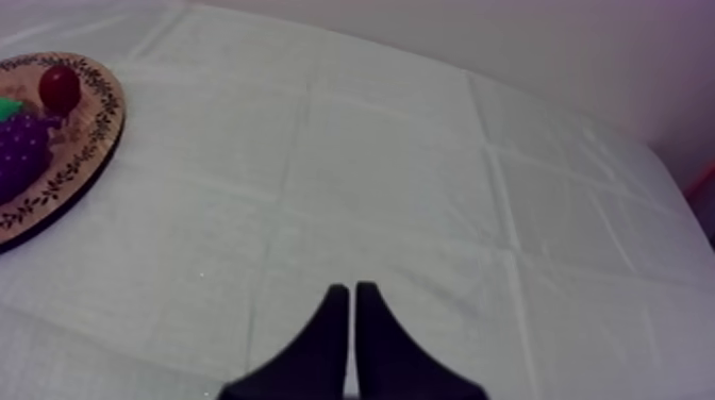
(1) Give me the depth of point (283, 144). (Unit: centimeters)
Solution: 39.3 cm
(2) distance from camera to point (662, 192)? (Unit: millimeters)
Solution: 563 mm
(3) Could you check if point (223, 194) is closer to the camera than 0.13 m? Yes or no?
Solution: No
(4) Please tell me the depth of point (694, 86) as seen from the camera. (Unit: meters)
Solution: 0.593 m
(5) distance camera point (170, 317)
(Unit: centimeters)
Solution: 24.7 cm
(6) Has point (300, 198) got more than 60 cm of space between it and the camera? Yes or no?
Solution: No
